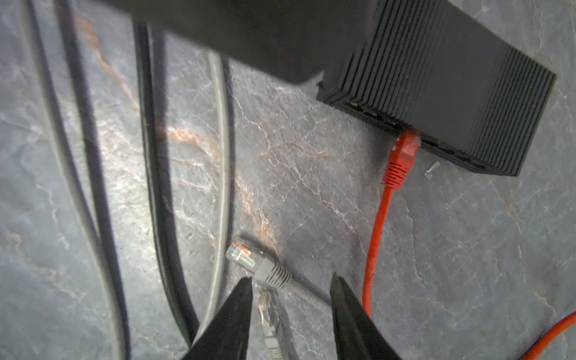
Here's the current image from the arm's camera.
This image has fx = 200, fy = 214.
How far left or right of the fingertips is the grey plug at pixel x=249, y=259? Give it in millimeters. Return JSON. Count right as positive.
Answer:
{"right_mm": -24}
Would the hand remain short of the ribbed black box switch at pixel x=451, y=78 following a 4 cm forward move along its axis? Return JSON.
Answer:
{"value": true}
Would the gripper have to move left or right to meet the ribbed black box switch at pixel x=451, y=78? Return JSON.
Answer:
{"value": "right"}
